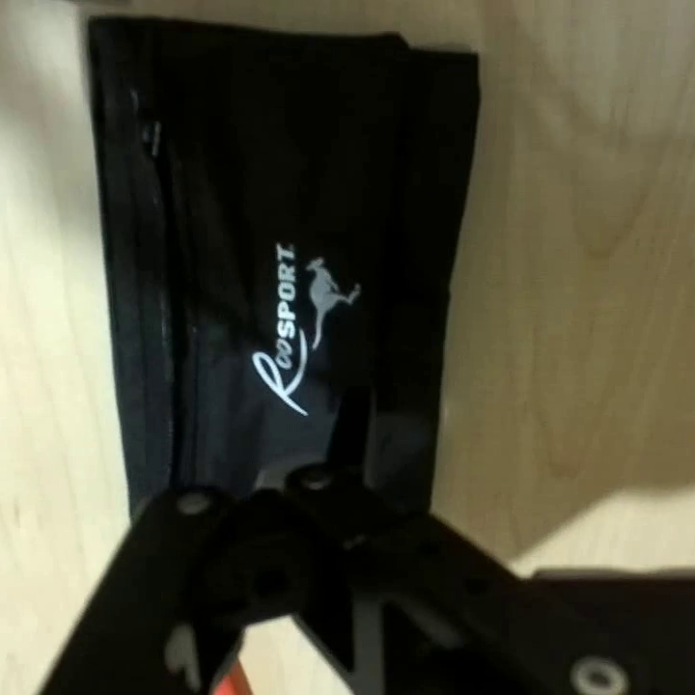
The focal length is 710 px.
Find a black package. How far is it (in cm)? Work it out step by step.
Position in the image: (284, 138)
Opposite edges: (106, 262), (452, 265)
Size in pixels = √((452 − 106)² + (265 − 262)²) = 346 px
Actual size ≈ 10.1 cm
Depth = focal length × actual size ÷ size in pixels = 710 × 10.1 ÷ 346 = 20.7 cm
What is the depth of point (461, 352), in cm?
25.2
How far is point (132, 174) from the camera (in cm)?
18.9
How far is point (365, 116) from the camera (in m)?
0.193
